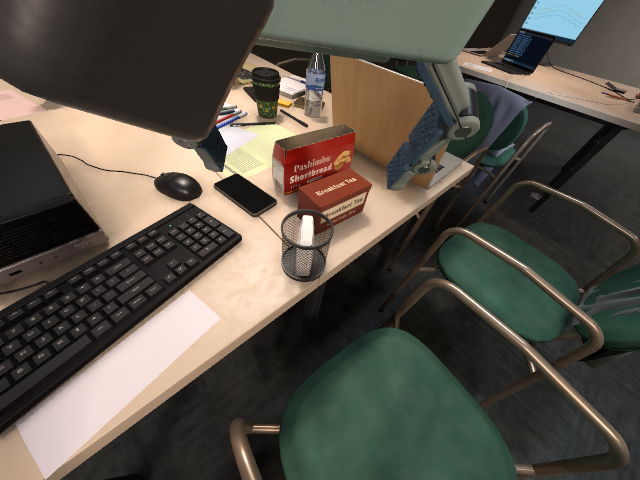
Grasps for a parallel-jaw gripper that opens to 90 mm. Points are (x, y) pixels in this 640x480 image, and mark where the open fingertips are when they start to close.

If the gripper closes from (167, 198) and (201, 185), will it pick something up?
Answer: Yes

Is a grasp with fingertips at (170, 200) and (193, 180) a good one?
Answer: Yes

